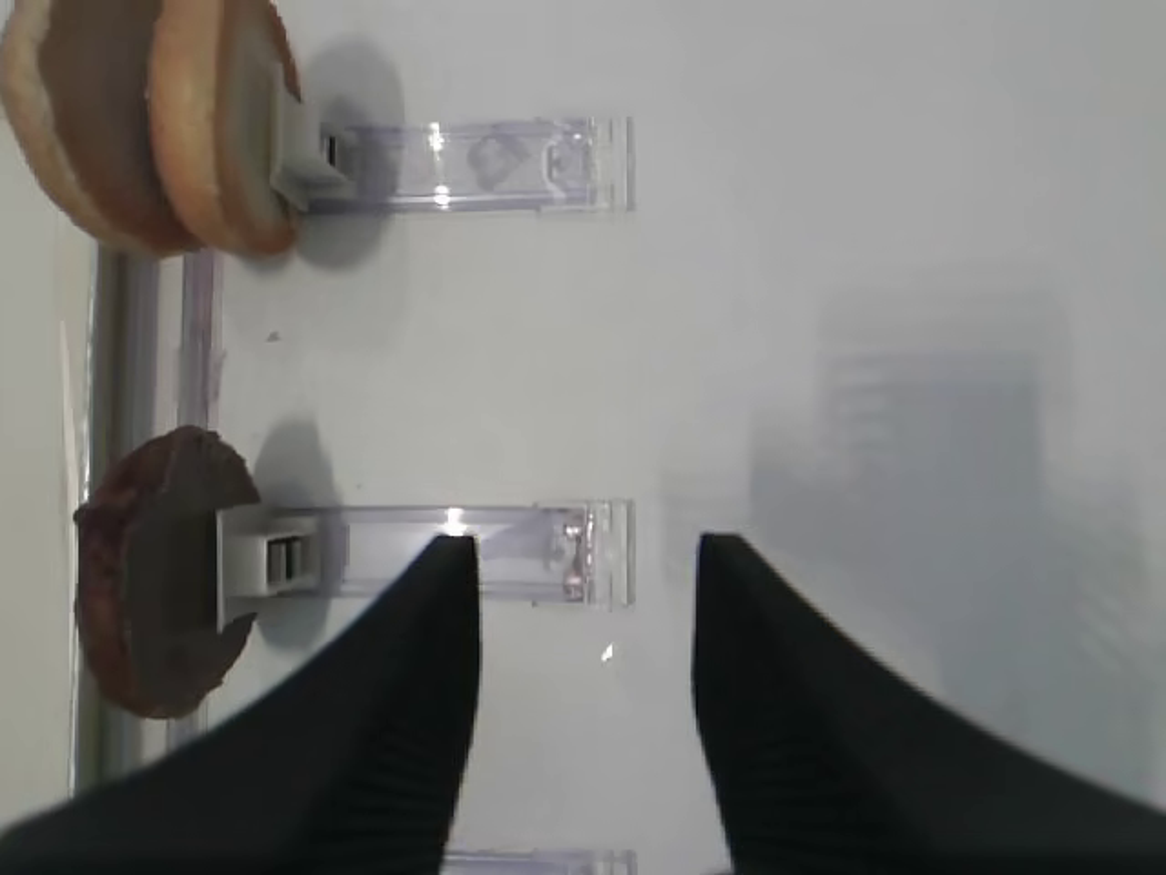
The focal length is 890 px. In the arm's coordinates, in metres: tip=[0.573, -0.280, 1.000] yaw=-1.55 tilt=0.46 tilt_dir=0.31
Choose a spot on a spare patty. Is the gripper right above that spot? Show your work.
Spare patty: pixel (155, 575)
Where the gripper would land: (661, 512)
Gap right in the image ≈ -0.147 m
Gap up in the image ≈ -0.016 m
Image right, in the arm's axes = (cos(yaw), sin(yaw)) = (cos(-1.55), sin(-1.55)) = (0.021, -1.000)
Image up, in the arm's axes = (-sin(yaw), cos(yaw)) = (1.000, 0.021)
Move = gap right × image right + gap up × image up = -0.147 × (0.021, -1.000) + (-0.016) × (1.000, 0.021) = (-0.019, 0.147) m
Target = tip + move = (0.573, -0.280) + (-0.019, 0.147) = (0.554, -0.133) m
Length of the move = √((-0.019)² + 0.147²) = 0.148 m
Lined up (within 0.02 m)? 0.148 ≥ 0.02, so no
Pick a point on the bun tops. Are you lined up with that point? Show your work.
Bun tops: pixel (173, 119)
Where the gripper would land: (661, 512)
Gap right in the image ≈ -0.137 m
Gap up in the image ≈ 0.117 m
Image right, in the arm's axes = (cos(yaw), sin(yaw)) = (cos(-1.55), sin(-1.55)) = (0.021, -1.000)
Image up, in the arm's axes = (-sin(yaw), cos(yaw)) = (1.000, 0.021)
Move = gap right × image right + gap up × image up = -0.137 × (0.021, -1.000) + 0.117 × (1.000, 0.021) = (0.114, 0.139) m
Target = tip + move = (0.573, -0.280) + (0.114, 0.139) = (0.687, -0.141) m
Length of the move = √(0.114² + 0.139²) = 0.180 m
Lined up (within 0.02 m)? 0.180 ≥ 0.02, so no
